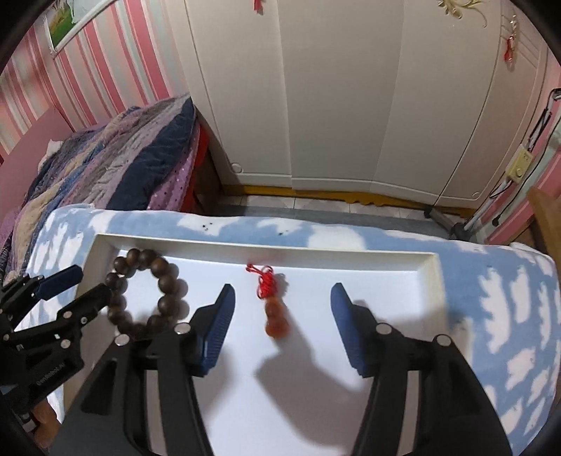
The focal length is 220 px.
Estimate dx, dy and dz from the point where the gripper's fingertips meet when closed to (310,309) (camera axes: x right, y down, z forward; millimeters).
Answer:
(22, 24, 29)

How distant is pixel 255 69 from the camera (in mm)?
607

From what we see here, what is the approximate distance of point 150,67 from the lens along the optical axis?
3.324 feet

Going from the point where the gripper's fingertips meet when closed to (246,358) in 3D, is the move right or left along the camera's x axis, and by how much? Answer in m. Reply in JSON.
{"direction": "left", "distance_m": 0.027}

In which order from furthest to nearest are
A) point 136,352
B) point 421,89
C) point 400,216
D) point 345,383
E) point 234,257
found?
point 400,216 → point 421,89 → point 234,257 → point 345,383 → point 136,352

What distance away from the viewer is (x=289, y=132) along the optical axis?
0.829 metres

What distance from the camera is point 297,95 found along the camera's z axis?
2.235 ft

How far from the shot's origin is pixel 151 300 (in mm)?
167

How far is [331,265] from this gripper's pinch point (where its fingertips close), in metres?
0.055

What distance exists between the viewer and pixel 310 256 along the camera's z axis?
0.158m

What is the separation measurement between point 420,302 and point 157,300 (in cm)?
23.1

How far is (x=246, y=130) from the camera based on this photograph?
2.775ft

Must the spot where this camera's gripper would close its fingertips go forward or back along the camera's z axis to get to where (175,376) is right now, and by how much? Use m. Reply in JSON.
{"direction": "back", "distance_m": 0.079}

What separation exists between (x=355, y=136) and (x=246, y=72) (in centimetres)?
49.5

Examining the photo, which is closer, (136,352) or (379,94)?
(136,352)

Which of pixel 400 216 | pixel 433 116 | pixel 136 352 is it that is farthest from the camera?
pixel 400 216

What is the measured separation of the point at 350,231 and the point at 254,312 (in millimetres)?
110

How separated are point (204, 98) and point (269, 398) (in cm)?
94.3

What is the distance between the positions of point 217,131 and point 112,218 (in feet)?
2.531

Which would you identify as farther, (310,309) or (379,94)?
(379,94)

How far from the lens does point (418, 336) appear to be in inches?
5.29

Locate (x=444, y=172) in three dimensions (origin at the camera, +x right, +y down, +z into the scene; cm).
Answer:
(78.3, -27.9, 79.1)

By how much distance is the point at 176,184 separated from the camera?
0.692m

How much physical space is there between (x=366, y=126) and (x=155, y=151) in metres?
0.811

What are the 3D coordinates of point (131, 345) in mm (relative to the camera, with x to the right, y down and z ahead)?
(-58, 45, 60)

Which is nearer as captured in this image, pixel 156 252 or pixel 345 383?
pixel 345 383

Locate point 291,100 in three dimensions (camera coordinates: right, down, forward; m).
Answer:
(0.041, -0.485, 0.704)
